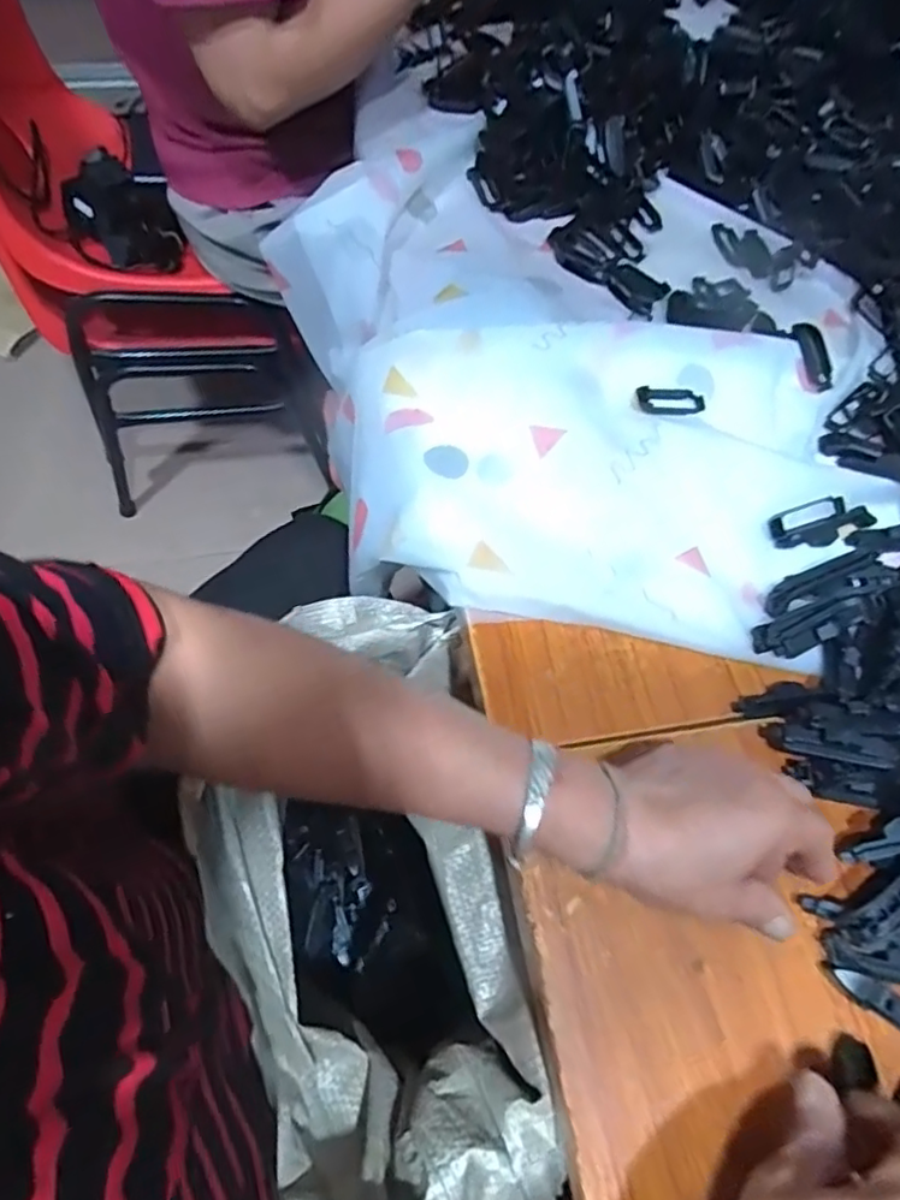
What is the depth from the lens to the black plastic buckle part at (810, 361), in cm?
53.2
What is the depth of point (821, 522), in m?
0.470
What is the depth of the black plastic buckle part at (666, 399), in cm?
50.9
